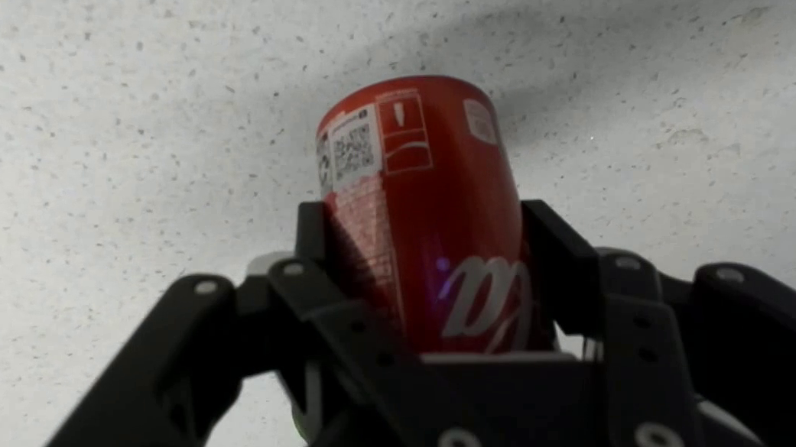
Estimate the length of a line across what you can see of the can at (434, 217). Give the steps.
Real span: about 5.1 cm
Edges: (330, 228), (521, 208)
Span in pixels = sqrt((521 - 330)^2 + (228 - 208)^2) = 192 px
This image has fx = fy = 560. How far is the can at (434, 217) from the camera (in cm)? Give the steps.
Distance from the camera = focal length * real span / span in pixels = 560 * 5.1 / 192 = 14.9 cm
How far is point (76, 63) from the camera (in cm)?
19.2
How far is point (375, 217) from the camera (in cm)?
14.3
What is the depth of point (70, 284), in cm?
26.9
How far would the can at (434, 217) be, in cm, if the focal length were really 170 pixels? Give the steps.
Distance from the camera = focal length * real span / span in pixels = 170 * 5.1 / 192 = 4.5 cm
